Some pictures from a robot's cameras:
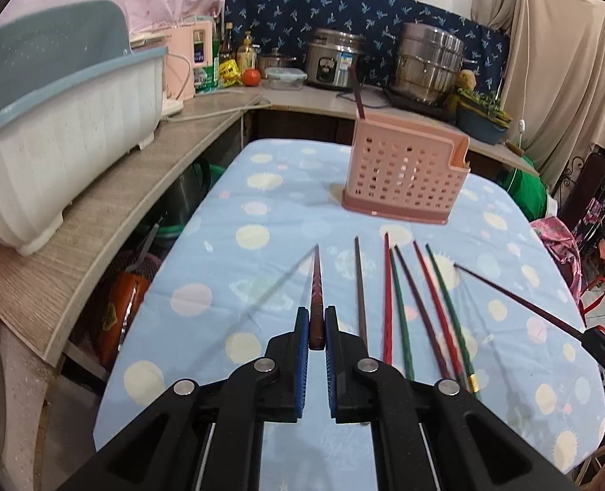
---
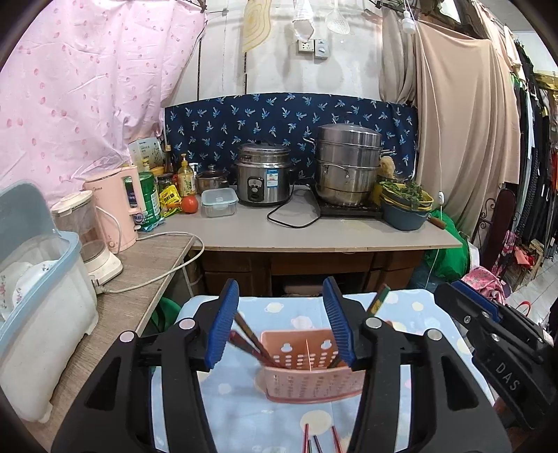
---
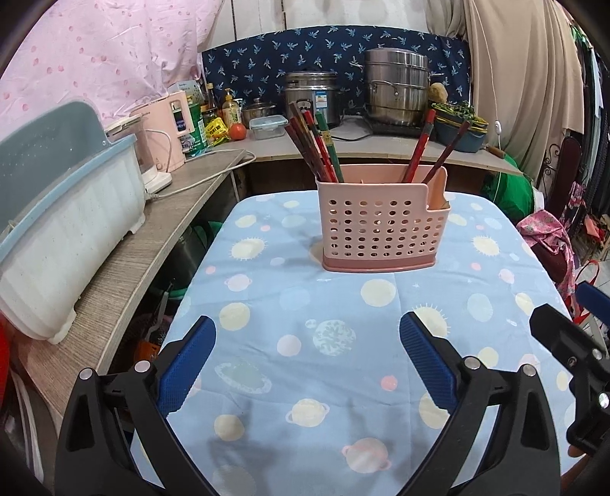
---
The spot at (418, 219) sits 286 mm from the camera.
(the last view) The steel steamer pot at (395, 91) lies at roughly 680 mm from the camera.
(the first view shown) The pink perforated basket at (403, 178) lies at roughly 348 mm from the camera.
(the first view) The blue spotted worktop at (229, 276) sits 294 mm from the camera.
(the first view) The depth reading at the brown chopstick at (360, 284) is 299 mm.
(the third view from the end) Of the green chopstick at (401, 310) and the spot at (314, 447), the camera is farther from the green chopstick at (401, 310).
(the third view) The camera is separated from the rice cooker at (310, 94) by 796 mm.
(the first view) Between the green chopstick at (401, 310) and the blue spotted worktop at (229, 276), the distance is 198 mm.
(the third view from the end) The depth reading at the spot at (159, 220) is 541 mm.
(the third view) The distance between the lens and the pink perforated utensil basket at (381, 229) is 296 mm.
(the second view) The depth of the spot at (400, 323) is 406 mm.
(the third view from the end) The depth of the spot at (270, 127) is 859 mm.
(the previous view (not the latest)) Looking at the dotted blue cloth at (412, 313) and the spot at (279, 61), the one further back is the spot at (279, 61).
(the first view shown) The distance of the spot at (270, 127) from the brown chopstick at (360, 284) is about 749 mm.
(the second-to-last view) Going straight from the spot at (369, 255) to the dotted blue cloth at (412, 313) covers 400 mm.
